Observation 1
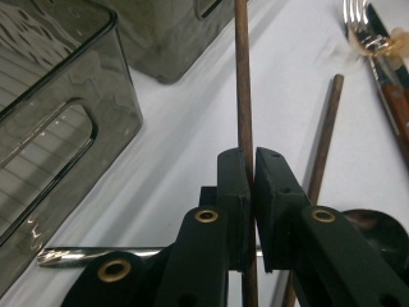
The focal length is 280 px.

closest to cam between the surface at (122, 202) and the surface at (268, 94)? surface at (122, 202)
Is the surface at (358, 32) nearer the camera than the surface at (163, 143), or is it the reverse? surface at (163, 143)
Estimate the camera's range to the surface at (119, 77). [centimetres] 13.7
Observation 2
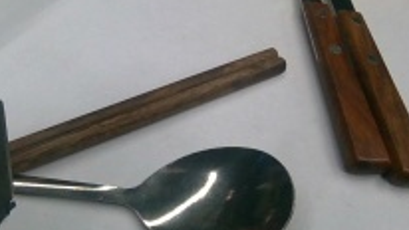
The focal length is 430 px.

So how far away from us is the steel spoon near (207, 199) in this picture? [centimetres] 14.5
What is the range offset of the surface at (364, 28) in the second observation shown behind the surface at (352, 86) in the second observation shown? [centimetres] 2.8
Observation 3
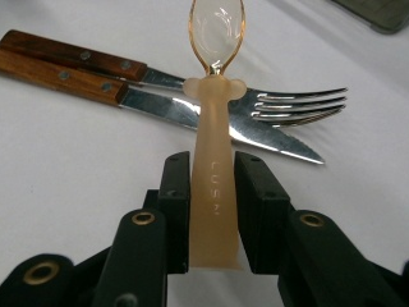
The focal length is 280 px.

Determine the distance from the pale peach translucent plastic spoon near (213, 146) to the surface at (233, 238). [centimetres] 2.7
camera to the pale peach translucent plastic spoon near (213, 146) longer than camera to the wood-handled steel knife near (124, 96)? no
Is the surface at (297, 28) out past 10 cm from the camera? yes
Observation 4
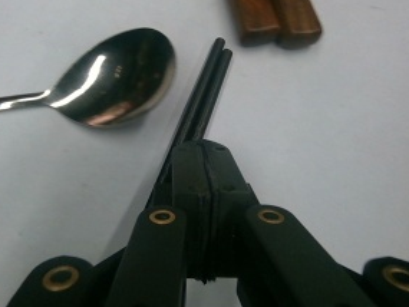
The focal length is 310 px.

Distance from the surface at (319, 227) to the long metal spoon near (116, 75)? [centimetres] 9.0
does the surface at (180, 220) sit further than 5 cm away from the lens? yes
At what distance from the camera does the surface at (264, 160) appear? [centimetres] 11.9
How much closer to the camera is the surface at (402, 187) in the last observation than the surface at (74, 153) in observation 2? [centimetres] 3.3
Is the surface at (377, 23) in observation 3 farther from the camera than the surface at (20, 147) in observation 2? yes
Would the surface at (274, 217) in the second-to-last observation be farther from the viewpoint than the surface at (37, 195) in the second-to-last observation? no
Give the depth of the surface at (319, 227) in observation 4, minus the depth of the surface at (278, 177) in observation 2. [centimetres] -3.5
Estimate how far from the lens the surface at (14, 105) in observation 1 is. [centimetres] 9.6
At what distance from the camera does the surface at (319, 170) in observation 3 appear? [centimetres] 13.6
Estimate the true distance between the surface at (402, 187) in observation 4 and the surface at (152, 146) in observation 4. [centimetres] 9.3
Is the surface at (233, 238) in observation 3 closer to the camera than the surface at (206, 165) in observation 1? yes
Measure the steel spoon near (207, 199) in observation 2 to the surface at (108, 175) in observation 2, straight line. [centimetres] 3.7
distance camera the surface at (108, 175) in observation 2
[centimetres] 15.4
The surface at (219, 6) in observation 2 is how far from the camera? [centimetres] 22.5
